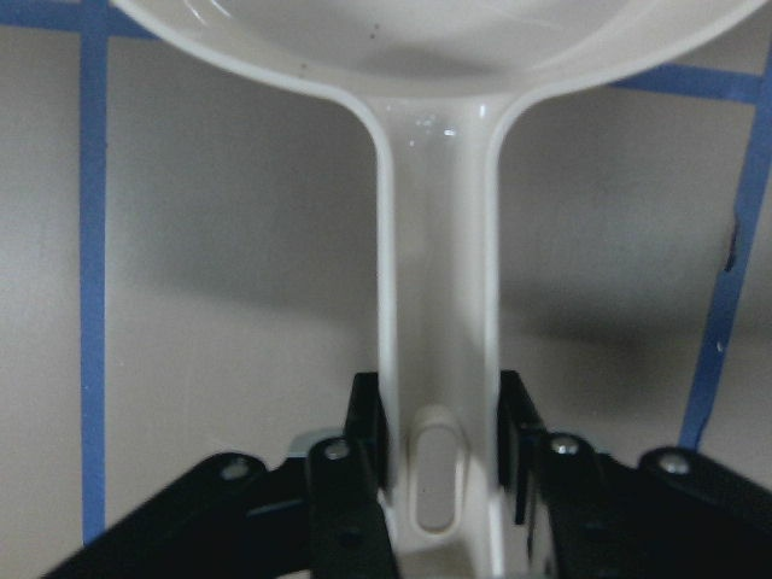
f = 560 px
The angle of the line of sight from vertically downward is 7°.
